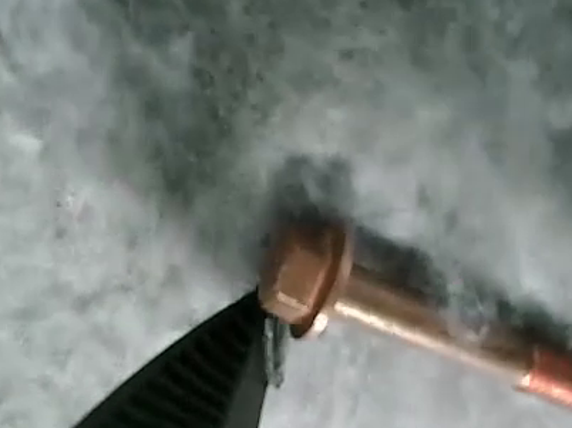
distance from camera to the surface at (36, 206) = 13.1cm.
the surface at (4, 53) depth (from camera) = 11.8cm.
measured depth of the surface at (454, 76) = 11.3cm.
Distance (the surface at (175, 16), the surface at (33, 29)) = 2.6cm.
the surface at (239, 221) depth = 12.8cm.
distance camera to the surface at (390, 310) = 12.2cm.
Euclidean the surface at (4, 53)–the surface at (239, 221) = 5.3cm.
